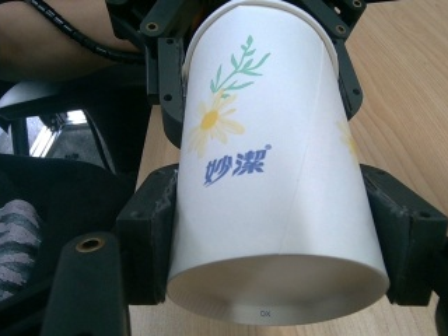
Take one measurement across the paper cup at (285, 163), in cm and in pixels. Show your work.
True size ~ 4.8 cm
Edge pixels: (181, 163), (357, 163)
Size in the image = 357 - 181 = 176 px
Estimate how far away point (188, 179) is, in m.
0.079
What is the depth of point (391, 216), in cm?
7.4
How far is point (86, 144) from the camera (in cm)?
130.6
